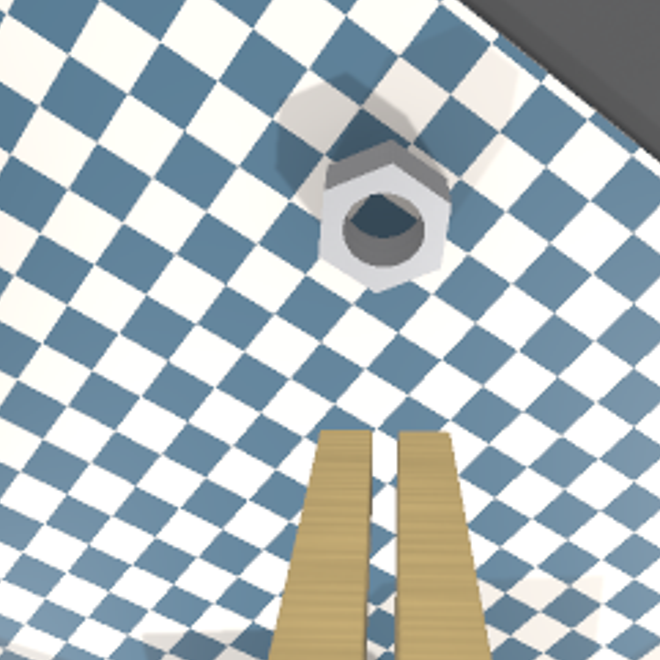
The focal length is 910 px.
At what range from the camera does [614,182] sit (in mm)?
143

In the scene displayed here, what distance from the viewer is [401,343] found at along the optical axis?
162 mm

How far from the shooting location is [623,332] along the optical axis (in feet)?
0.520

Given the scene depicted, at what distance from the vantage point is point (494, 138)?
0.141 m
